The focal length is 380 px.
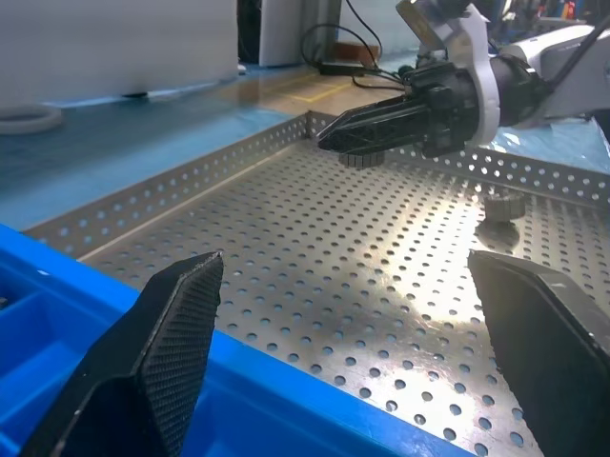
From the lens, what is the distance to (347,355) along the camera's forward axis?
218mm

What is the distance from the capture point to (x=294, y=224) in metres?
0.344

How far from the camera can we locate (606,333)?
0.063 m

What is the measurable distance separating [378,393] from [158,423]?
15.7 cm

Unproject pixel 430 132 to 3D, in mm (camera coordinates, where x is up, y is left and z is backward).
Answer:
(71, -90, -270)

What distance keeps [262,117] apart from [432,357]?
49.6 cm

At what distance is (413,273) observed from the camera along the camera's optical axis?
29.0 cm

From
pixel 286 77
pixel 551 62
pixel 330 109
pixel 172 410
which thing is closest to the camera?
pixel 172 410

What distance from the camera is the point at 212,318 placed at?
9.6cm

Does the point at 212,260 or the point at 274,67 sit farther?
the point at 274,67

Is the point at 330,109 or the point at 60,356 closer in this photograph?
the point at 60,356

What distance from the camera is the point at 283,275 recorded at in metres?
0.281

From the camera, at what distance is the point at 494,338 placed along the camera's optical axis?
0.303 feet

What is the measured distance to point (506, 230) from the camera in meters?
0.354

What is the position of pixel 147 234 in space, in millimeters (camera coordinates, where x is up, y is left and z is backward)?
(-4, 133, -312)

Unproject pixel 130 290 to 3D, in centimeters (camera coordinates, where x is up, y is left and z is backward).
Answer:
(-2.9, 8.3, -17.5)

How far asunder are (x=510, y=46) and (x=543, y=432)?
30.3cm

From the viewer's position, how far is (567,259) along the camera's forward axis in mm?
314

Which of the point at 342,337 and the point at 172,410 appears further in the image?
the point at 342,337

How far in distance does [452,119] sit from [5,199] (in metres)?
0.395

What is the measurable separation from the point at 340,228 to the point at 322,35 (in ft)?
2.905

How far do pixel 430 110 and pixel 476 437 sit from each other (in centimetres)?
20.3

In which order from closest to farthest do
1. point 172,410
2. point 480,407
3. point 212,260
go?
point 172,410
point 212,260
point 480,407
